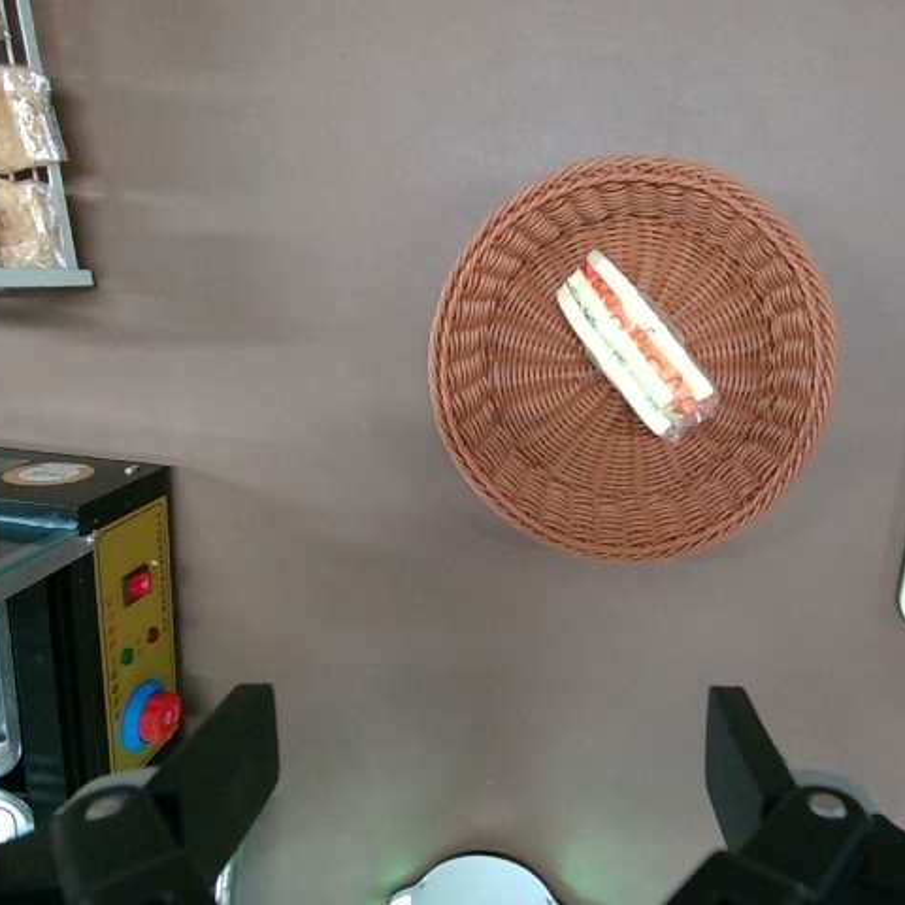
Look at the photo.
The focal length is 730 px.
Input: As the wrist camera sees it, which direction, right or left, brings the gripper toward contact with the sandwich?
Output: right
Input: I want to add a text label beside the sandwich on its side facing the gripper. Should it go to the left or right of the sandwich?
Output: left
